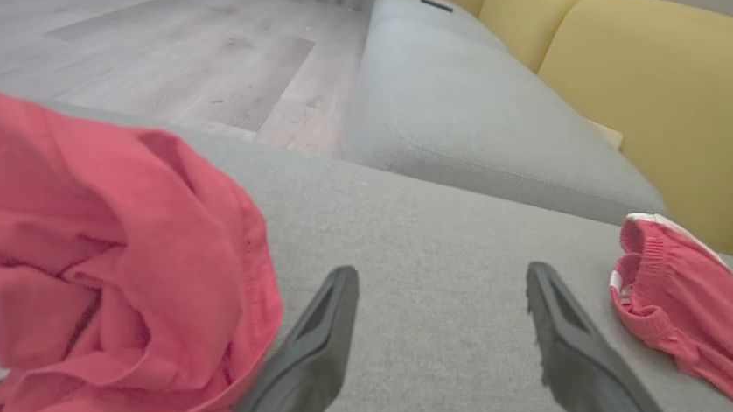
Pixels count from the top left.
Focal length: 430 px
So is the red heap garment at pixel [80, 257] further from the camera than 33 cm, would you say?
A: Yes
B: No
B
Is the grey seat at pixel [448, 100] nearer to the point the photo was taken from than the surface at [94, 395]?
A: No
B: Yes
A
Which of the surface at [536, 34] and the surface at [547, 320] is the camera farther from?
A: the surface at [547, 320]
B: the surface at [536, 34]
B
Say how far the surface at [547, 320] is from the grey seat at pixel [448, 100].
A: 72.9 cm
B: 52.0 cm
A
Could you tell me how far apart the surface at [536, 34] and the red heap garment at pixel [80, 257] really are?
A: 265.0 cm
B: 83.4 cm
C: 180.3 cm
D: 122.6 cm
C
